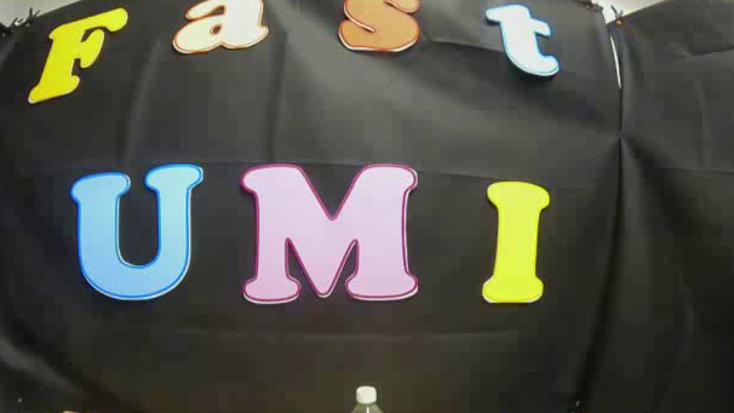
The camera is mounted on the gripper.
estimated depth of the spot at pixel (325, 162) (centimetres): 83.5
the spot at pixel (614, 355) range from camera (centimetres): 82.4
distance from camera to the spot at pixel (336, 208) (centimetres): 81.8
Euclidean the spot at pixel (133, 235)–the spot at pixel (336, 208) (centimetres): 45.0
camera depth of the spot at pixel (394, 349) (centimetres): 78.3
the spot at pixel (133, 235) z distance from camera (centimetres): 76.2
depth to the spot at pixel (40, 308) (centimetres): 71.1
